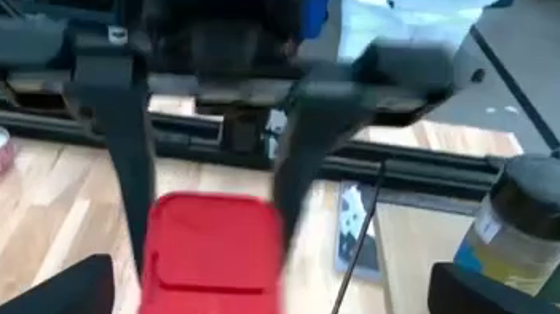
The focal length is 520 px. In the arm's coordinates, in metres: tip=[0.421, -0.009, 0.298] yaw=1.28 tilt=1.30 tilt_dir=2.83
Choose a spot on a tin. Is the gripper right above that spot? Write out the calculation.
Tin: at (211, 300)
Where the gripper would land: below the image
Offset right in the image ≈ -0.011 m
Offset up in the image ≈ 0.043 m
Image right, in the arm's axes = (cos(yaw), sin(yaw)) = (cos(1.28), sin(1.28)) = (0.287, 0.958)
Image up, in the arm's axes = (-sin(yaw), cos(yaw)) = (-0.958, 0.287)
Move = offset right * image right + offset up * image up = -0.011 * (0.287, 0.958) + 0.043 * (-0.958, 0.287) = (-0.044, 0.002) m
New position = tip + move = (0.421, -0.009) + (-0.044, 0.002) = (0.377, -0.007) m
Distance to move = sqrt((-0.044)^2 + 0.002^2) = 0.044 m
Lined up (within 0.02 m)? 0.044 >= 0.02, so no
